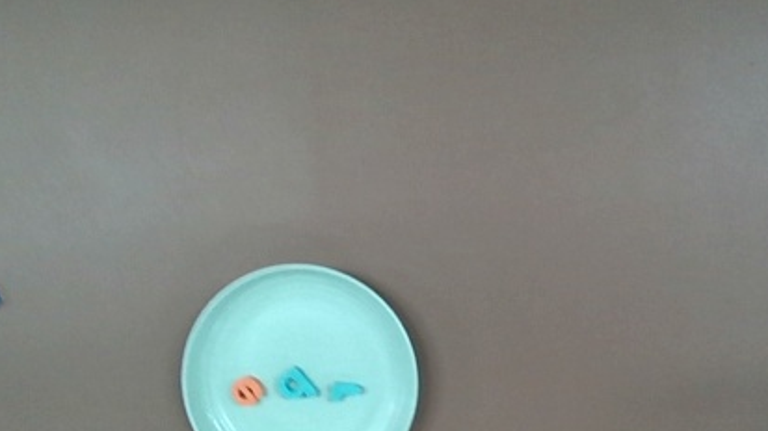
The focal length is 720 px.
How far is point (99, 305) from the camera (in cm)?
62.5
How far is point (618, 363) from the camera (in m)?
0.626
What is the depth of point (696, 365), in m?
0.625
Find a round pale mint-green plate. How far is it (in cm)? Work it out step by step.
Location: (304, 316)
Edges: (183, 380), (417, 380)
Span in the image = 417 − 183 = 234 px
Actual span ≈ 19.9 cm
Distance = focal length × actual span / span in the image = 720 × 19.9 / 234 = 61.2 cm
